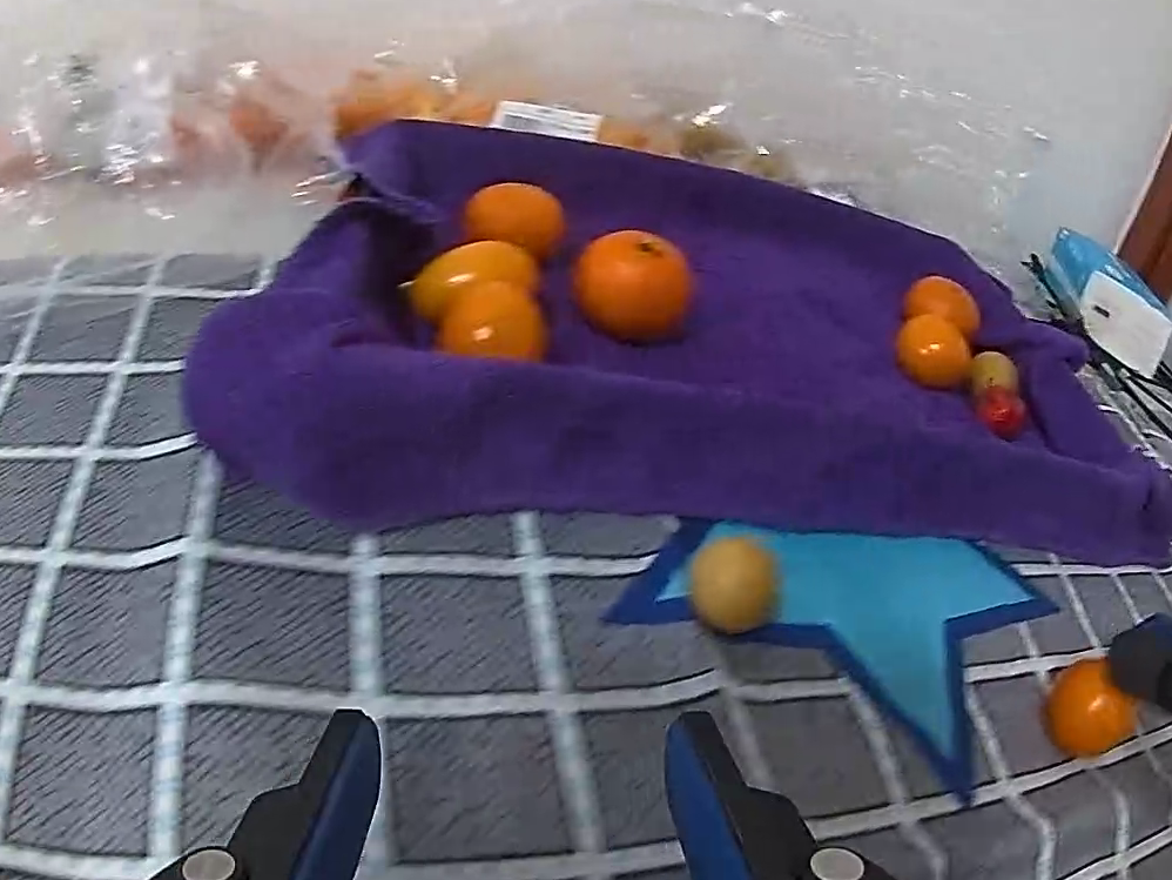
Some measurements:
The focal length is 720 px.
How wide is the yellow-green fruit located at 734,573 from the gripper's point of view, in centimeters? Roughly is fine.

~2 cm

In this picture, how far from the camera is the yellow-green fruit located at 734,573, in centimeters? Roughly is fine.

~17 cm

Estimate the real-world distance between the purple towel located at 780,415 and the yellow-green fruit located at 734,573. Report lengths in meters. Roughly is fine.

~0.05 m

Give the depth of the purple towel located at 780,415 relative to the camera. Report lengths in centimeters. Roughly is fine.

~19 cm

